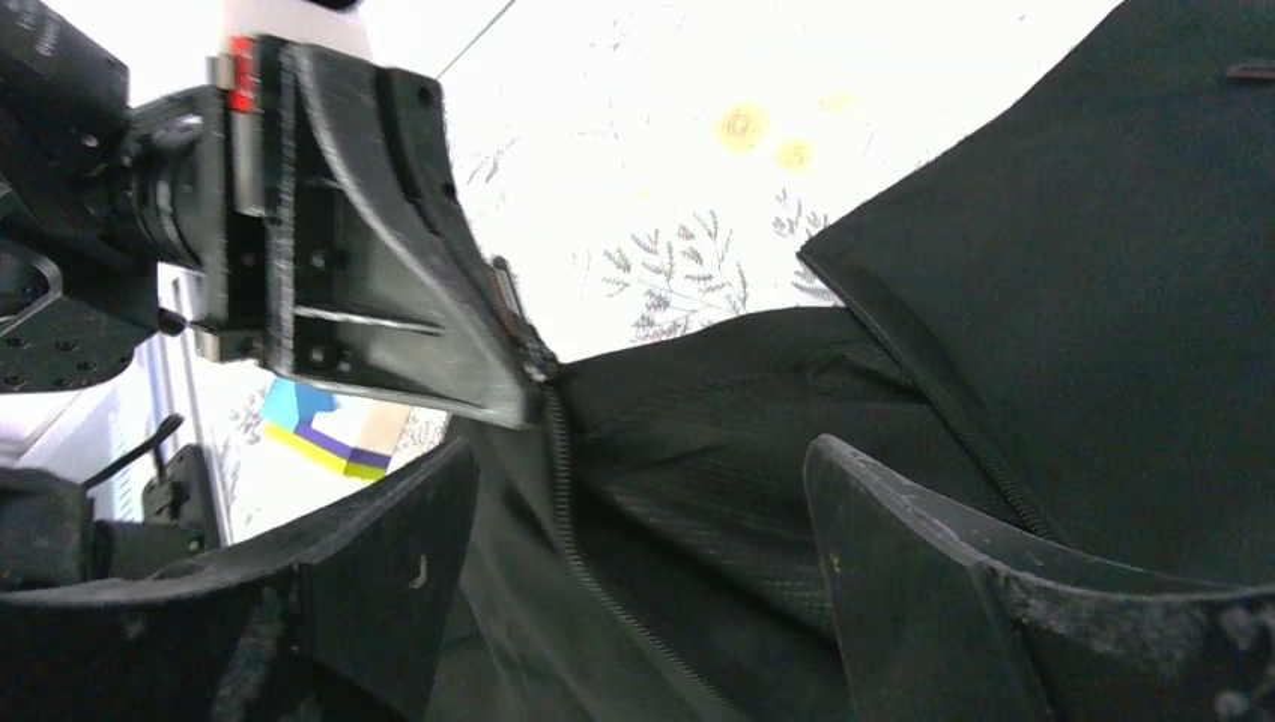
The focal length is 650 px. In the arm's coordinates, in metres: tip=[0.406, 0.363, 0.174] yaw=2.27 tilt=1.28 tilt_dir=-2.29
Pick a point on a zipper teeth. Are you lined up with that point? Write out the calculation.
Zipper teeth: at (560, 429)
Where the gripper would land, going straight down: (803, 524)
Offset right in the image ≈ -0.036 m
Offset up in the image ≈ 0.015 m
Image right, in the arm's axes = (cos(yaw), sin(yaw)) = (cos(2.27), sin(2.27)) = (-0.644, 0.765)
Image up, in the arm's axes = (-sin(yaw), cos(yaw)) = (-0.765, -0.644)
Move = offset right × image right + offset up × image up = -0.036 × (-0.644, 0.765) + 0.015 × (-0.765, -0.644) = (0.012, -0.037) m
Goal = tip + move = (0.406, 0.363) + (0.012, -0.037) = (0.418, 0.326) m
Length of the move = √(0.012² + (-0.037)²) = 0.039 m
Lined up (within 0.02 m)? 0.039 ≥ 0.02, so no
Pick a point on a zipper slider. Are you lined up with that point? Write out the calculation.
Zipper slider: at (537, 357)
Where the gripper would land, going straight down: (803, 524)
Offset right in the image ≈ -0.041 m
Offset up in the image ≈ 0.036 m
Image right, in the arm's axes = (cos(yaw), sin(yaw)) = (cos(2.27), sin(2.27)) = (-0.644, 0.765)
Image up, in the arm's axes = (-sin(yaw), cos(yaw)) = (-0.765, -0.644)
Move = offset right × image right + offset up × image up = -0.041 × (-0.644, 0.765) + 0.036 × (-0.765, -0.644) = (-0.001, -0.055) m
Goal = tip + move = (0.406, 0.363) + (-0.001, -0.055) = (0.405, 0.308) m
Length of the move = √((-0.001)² + (-0.055)²) = 0.055 m
Lined up (within 0.02 m)? 0.055 ≥ 0.02, so no
